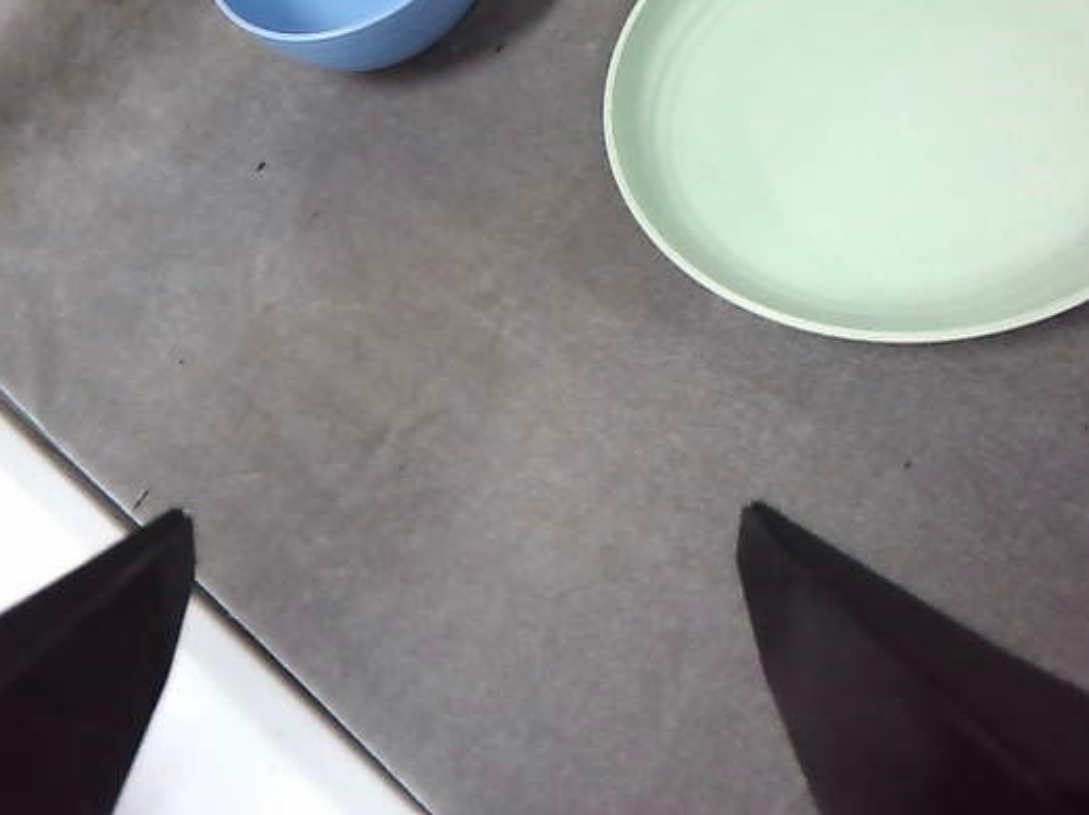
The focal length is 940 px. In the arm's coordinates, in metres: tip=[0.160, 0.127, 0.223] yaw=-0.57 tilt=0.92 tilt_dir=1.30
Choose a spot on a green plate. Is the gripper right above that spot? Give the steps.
Green plate: at (860, 109)
Spot straight below the gripper: (699, 698)
Offset right in the picture ≈ 0.082 m
Offset up in the picture ≈ 0.201 m
Picture right, in the arm's axes = (cos(yaw), sin(yaw)) = (cos(-0.57), sin(-0.57)) = (0.842, -0.540)
Picture up, in the arm's axes = (-sin(yaw), cos(yaw)) = (0.540, 0.842)
Move = offset right × picture right + offset up × picture up = 0.082 × (0.842, -0.540) + 0.201 × (0.540, 0.842) = (0.178, 0.125) m
Target = tip + move = (0.160, 0.127) + (0.178, 0.125) = (0.338, 0.252) m
Distance to move = √(0.178² + 0.125²) = 0.218 m
Lined up (within 0.02 m)? 0.218 ≥ 0.02, so no
